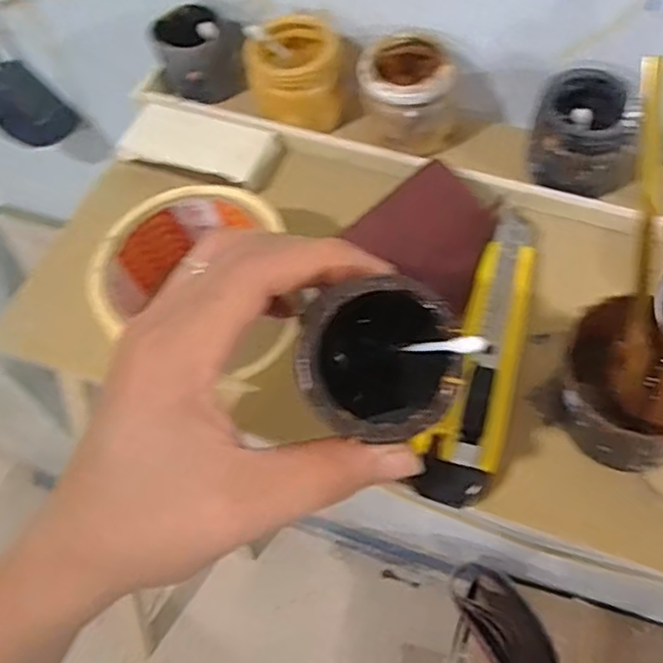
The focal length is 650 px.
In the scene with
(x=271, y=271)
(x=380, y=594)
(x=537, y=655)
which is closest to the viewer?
(x=271, y=271)

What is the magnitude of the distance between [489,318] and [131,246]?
18.5 cm

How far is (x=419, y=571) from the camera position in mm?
1477

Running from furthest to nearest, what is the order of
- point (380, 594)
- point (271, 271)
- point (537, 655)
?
point (380, 594), point (537, 655), point (271, 271)

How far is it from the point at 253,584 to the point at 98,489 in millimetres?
1351

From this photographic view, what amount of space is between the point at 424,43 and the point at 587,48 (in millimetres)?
95

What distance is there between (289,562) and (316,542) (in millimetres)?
70

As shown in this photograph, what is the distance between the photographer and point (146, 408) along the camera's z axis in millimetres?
220

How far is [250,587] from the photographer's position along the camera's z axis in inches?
58.68

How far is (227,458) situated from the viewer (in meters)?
0.22

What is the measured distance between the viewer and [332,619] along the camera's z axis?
58.21 inches

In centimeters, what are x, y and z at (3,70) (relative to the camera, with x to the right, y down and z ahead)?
(-27.0, -21.9, 54.8)

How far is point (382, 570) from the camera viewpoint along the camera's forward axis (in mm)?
1494

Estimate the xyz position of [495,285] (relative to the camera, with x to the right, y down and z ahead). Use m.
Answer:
(0.087, -0.025, 0.334)

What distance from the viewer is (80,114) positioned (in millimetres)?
585

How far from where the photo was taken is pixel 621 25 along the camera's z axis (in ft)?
1.06

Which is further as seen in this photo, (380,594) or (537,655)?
(380,594)

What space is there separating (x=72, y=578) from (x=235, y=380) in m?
0.12

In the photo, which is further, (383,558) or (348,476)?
(383,558)

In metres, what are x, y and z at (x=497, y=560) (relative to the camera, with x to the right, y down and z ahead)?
(0.317, 0.422, 1.252)

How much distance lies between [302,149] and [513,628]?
1042mm

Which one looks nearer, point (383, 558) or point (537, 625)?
point (537, 625)

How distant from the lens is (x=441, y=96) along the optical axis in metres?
0.35
